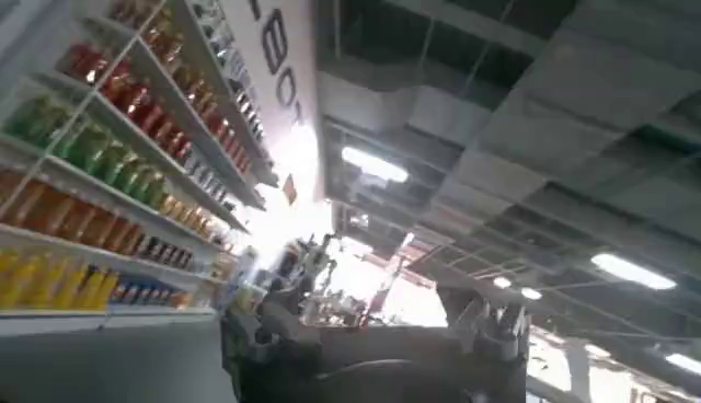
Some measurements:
Operator: From where this photo was taken, how far away is the spot at pixel (413, 105) in centimetres? Answer in JSON.
Robot: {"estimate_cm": 562}
Operator: So how far is the spot at pixel (387, 152) from the spot at pixel (459, 38) in centimetres? Answer in JSON.
Robot: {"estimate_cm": 307}
Operator: How far off is the spot at pixel (187, 203) from whoever took this picture in centimetres? Answer in JSON.
Robot: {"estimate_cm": 305}
Operator: Which one is more distant from the lens: the spot at pixel (122, 129) or the spot at pixel (459, 38)? Answer in JSON.
Robot: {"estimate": "spot at pixel (459, 38)"}
Operator: Who is nearer to the camera, the spot at pixel (142, 289) or the spot at pixel (387, 152)? Answer in JSON.
Robot: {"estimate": "spot at pixel (142, 289)"}
Operator: Find the depth of the spot at pixel (559, 69). Give it in centimetres. Answer in JSON.
Robot: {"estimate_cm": 315}
Operator: what is distance between the spot at pixel (122, 129) and the spot at pixel (413, 105)
Give it in centimetres. Answer in JSON.
Robot: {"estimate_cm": 452}
